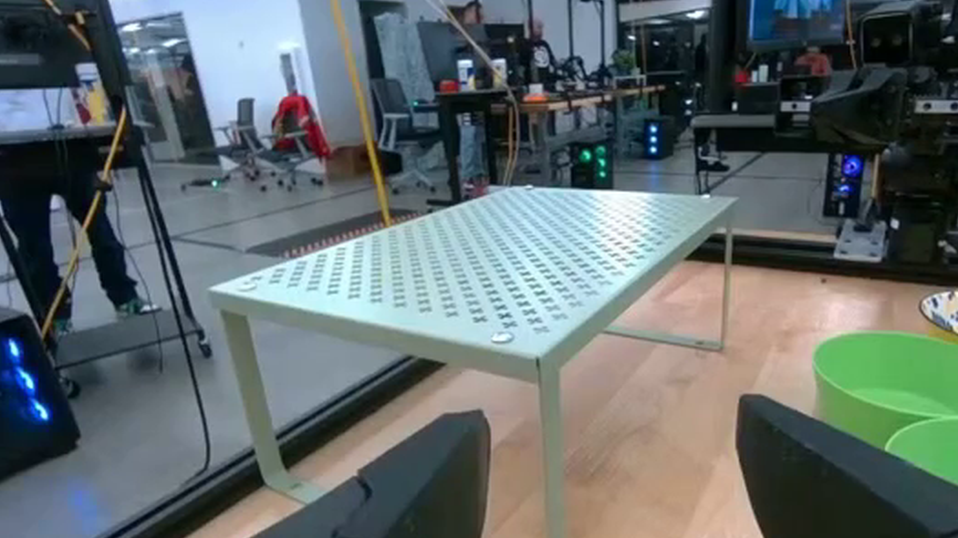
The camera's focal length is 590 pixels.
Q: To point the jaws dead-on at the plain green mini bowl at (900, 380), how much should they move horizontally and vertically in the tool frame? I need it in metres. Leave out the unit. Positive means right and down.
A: [+0.246, +0.140]
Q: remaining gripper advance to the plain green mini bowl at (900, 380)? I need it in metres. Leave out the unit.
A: 0.297
